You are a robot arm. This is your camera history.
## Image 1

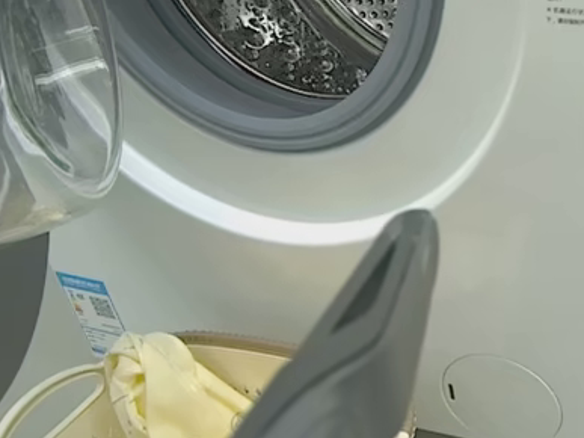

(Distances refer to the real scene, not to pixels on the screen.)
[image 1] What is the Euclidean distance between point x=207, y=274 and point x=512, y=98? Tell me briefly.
My estimate is 360mm.
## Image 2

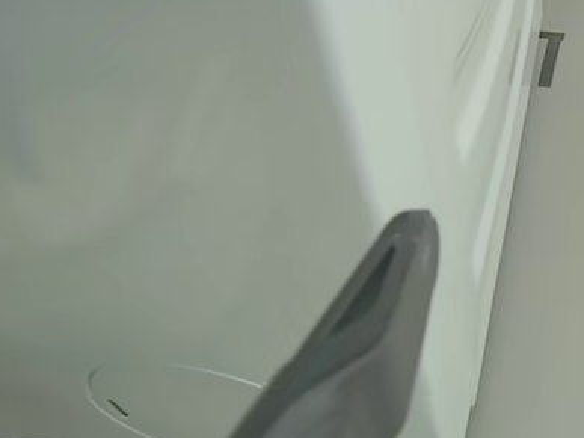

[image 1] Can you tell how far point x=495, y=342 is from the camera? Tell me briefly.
Roughly 603mm.
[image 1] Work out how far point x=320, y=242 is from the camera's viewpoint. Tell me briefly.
Roughly 649mm.
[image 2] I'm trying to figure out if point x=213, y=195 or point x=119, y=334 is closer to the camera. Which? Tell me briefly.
The closer one is point x=213, y=195.
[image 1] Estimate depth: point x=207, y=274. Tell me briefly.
Maybe 743mm.
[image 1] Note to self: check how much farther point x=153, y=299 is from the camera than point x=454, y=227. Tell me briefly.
About 247mm.
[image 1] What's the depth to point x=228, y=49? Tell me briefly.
Roughly 753mm.
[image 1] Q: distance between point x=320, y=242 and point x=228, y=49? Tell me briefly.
roughly 221mm
